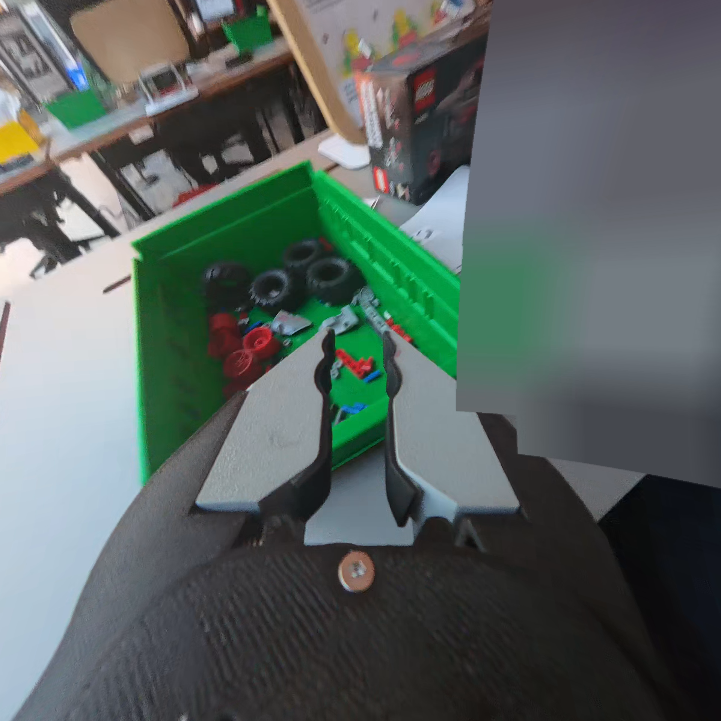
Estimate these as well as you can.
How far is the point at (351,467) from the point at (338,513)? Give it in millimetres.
Just about 33 millimetres.

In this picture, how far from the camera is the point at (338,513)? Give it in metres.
The point at (338,513) sits about 0.224 metres away.

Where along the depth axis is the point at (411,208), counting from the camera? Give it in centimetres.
Maybe 42.4 centimetres.

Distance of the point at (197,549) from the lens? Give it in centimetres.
Roughly 5.6 centimetres from the viewpoint.

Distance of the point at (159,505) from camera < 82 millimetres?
yep

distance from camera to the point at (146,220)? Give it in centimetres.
Roughly 173.9 centimetres.

